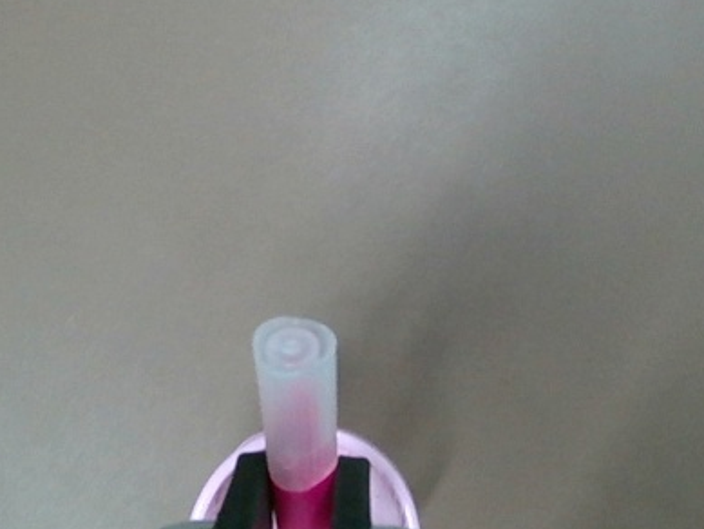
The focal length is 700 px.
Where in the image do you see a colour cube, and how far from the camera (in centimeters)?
There isn't a colour cube in this view.
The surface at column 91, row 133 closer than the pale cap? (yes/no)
no
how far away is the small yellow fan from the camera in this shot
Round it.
There isn't a small yellow fan in this view.
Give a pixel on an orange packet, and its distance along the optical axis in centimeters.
I can't see the orange packet here.
